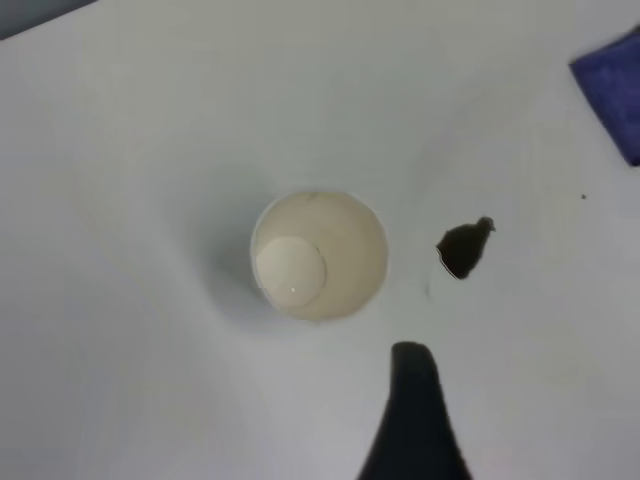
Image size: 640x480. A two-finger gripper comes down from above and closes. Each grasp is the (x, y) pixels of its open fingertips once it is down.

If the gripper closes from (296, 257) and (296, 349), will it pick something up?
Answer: No

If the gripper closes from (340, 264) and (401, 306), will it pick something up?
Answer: Yes

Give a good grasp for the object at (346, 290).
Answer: [[339, 265], [399, 308]]

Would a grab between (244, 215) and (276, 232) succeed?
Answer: Yes

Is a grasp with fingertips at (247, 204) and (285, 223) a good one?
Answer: Yes

